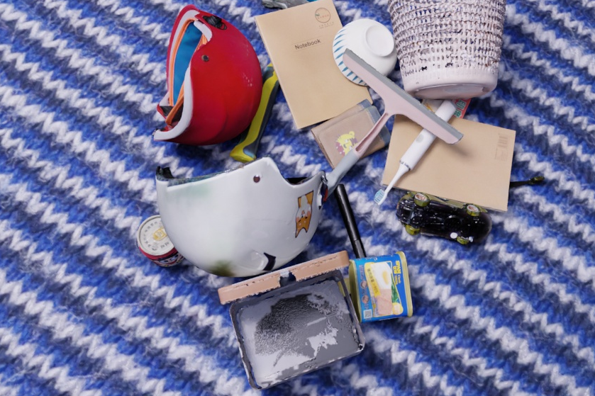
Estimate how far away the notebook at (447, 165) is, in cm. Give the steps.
Edges: (389, 144), (511, 172)
Real span across the line of sight ≈ 21.0 cm
Apparent span = √((511 - 389)² + (172 - 144)²) = 125 px
Focal length ≈ 650 px
Depth = focal length · real span / apparent span = 650 · 21.0 / 125 = 109.2 cm
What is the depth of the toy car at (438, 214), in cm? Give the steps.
Edges: (396, 210), (491, 227)
Real span across the line of sight ≈ 15.8 cm
Apparent span = √((491 - 396)² + (227 - 210)²) = 97 px
Depth = focal length · real span / apparent span = 650 · 15.8 / 97 = 105.9 cm
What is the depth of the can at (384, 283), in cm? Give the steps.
Edges: (374, 256), (382, 320)
Real span across the line of sight ≈ 9.9 cm
Apparent span = √((382 - 374)² + (320 - 256)²) = 64 px
Depth = focal length · real span / apparent span = 650 · 9.9 / 64 = 100.5 cm
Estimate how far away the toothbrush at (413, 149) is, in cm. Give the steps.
Edges: (453, 100), (377, 203)
Real span across the line of sight ≈ 21.2 cm
Apparent span = √((453 - 377)² + (203 - 100)²) = 128 px
Depth = focal length · real span / apparent span = 650 · 21.2 / 128 = 107.7 cm
